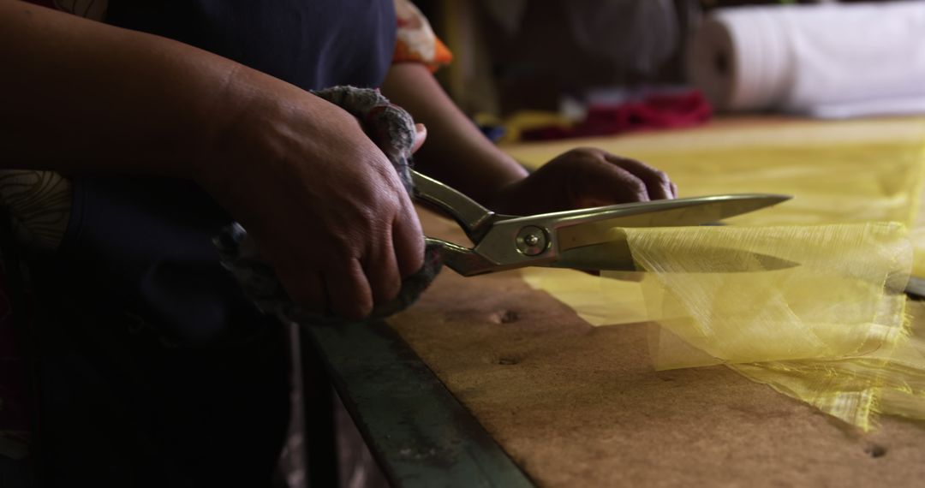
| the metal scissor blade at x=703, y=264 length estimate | 12.7 cm. |
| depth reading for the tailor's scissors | 62.0 cm. |
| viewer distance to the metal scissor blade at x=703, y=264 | 61.3 cm. |
